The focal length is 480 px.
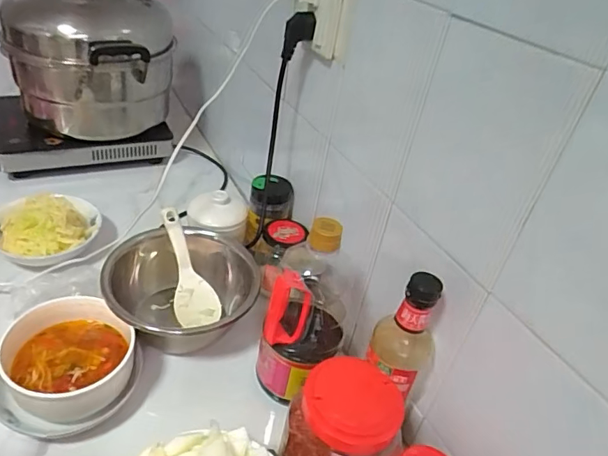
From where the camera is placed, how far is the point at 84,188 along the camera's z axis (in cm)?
93.3

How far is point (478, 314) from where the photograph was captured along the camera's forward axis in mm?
491

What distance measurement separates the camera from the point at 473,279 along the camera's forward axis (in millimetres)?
458

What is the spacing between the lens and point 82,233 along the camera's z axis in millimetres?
752

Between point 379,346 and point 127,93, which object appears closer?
point 379,346

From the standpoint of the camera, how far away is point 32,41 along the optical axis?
31.98 inches

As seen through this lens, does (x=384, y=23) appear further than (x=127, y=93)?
No

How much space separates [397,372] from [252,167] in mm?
732

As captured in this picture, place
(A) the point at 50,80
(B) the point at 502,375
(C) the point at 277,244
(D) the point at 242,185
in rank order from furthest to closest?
1. (D) the point at 242,185
2. (A) the point at 50,80
3. (C) the point at 277,244
4. (B) the point at 502,375

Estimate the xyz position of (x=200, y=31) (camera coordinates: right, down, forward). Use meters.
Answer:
(-0.228, -0.433, 1.035)

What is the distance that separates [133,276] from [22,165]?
410 mm

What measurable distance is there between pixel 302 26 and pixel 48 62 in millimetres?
501

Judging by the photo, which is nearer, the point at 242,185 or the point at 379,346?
the point at 379,346

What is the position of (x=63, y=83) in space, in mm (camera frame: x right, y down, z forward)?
(-436, -263, 835)

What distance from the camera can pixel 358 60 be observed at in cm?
57.2

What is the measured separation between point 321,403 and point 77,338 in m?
0.342

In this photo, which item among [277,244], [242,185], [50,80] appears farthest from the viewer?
[242,185]

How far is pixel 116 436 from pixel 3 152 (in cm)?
57.1

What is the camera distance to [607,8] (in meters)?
0.587

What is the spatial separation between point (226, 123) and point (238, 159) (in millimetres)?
104

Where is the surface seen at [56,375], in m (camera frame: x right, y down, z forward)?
(-0.292, 0.174, 0.542)

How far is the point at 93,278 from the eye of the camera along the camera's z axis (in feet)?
2.221

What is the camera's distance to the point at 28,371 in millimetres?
538
